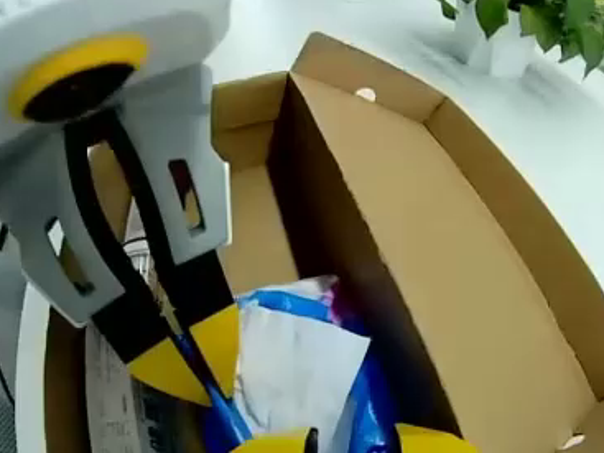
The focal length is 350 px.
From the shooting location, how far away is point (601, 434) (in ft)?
0.30

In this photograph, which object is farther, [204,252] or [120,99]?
[204,252]

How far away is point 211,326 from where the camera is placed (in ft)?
0.40

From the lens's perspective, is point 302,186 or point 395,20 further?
point 395,20

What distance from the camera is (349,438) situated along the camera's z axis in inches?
4.55

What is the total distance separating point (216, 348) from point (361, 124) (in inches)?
6.94

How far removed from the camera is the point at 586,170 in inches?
12.36

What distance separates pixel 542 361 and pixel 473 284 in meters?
0.06

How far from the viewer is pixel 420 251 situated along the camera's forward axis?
0.15 m

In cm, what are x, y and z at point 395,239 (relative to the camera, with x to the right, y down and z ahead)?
(4.1, 0.5, 14.7)

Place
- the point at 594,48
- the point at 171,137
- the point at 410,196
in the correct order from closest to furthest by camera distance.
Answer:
the point at 171,137, the point at 410,196, the point at 594,48

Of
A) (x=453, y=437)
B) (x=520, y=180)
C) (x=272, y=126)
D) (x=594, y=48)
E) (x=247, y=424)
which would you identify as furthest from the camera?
(x=594, y=48)

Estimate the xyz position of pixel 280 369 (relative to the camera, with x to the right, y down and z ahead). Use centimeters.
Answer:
(-1.0, 5.9, 13.6)

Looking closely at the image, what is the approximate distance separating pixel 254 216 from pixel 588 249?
29.9 cm

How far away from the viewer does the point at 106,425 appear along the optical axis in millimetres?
116

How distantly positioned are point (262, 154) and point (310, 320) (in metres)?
0.20

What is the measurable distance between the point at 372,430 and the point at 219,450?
0.07 metres

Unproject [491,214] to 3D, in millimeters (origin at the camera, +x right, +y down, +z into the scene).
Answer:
(144, -12, 239)

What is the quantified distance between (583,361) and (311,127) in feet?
0.77

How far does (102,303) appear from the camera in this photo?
99 mm

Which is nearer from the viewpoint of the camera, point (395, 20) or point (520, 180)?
point (520, 180)

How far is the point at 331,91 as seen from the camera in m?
0.26

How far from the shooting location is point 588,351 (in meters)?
0.15
